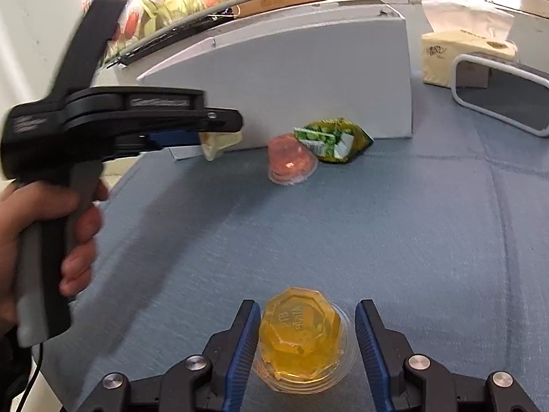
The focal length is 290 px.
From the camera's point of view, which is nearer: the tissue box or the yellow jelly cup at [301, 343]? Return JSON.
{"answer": "yellow jelly cup"}
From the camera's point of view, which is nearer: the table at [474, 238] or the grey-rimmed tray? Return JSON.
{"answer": "table"}
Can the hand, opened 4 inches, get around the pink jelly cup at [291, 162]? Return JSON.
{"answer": true}
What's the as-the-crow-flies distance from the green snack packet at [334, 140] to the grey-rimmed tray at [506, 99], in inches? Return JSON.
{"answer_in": 8.4}
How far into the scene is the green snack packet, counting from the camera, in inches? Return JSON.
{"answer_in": 9.6}
